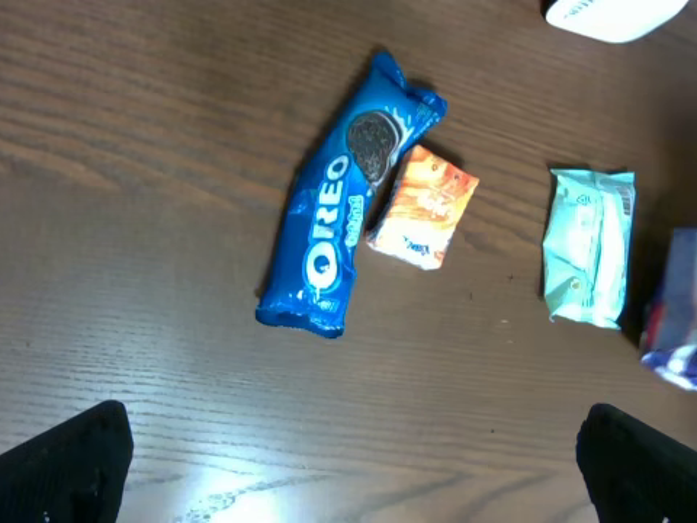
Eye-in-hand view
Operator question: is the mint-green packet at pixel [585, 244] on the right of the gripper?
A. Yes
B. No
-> A.
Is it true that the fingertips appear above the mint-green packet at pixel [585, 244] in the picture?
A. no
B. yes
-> A.
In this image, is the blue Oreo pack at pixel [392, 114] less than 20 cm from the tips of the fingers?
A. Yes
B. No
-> B.
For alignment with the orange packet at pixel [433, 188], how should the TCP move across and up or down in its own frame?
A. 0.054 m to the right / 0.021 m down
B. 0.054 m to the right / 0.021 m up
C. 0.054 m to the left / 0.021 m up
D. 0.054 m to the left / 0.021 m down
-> A.
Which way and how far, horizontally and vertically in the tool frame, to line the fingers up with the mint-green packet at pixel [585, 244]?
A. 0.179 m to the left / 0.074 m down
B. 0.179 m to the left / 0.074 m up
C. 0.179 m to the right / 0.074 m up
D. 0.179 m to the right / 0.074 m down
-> D.
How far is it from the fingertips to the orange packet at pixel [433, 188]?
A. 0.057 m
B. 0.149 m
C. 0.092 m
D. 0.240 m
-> D.
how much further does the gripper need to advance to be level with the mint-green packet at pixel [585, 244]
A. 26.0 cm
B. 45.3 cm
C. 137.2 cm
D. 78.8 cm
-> A.
